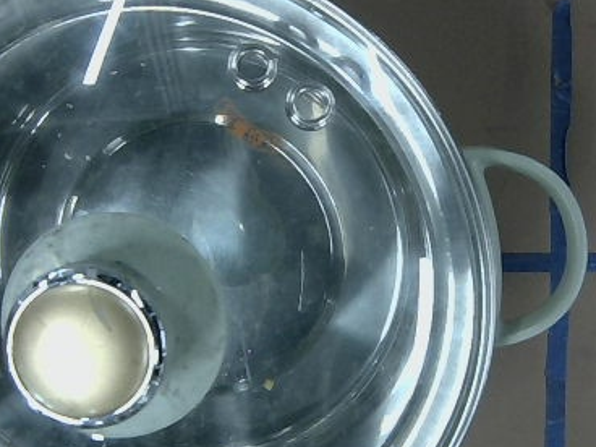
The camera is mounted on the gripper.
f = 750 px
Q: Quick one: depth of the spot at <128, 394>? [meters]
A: That's 0.205 m.
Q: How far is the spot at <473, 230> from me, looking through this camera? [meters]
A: It's roughly 0.255 m from the lens.
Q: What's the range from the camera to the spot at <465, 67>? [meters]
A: It's 0.371 m away.
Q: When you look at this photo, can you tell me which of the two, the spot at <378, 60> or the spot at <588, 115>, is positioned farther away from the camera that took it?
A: The spot at <588, 115> is the farther one.
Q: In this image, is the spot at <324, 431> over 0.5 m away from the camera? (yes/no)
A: No
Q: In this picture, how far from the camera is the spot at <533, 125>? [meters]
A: The depth is 0.371 m.
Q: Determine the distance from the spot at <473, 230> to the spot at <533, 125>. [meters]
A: About 0.140 m, straight-line.
